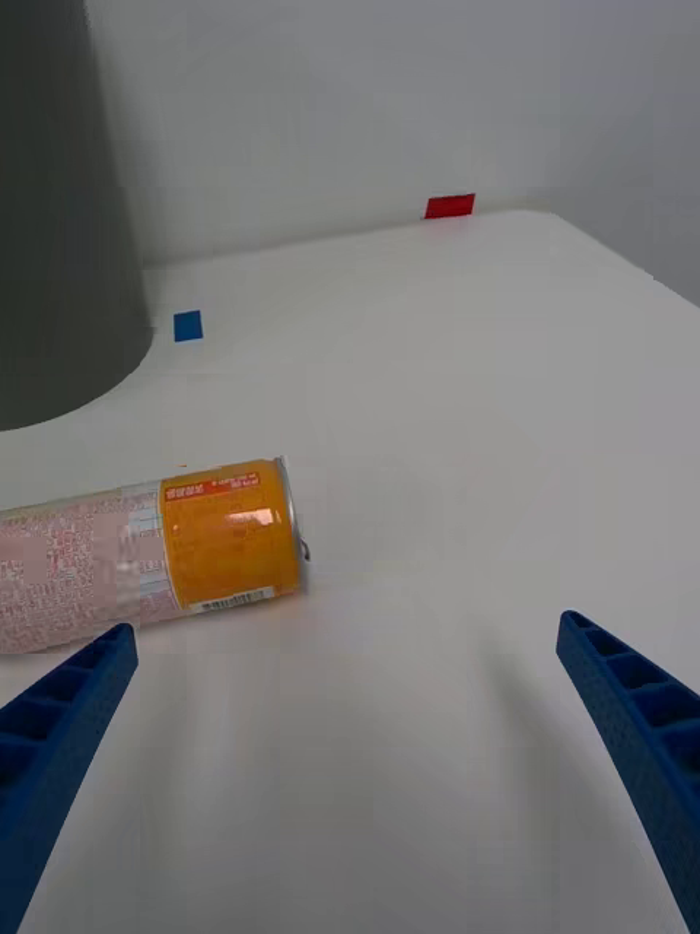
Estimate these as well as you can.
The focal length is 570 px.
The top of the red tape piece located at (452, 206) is 1.5 centimeters above the table.
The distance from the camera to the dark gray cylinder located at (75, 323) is 30.2 centimeters.
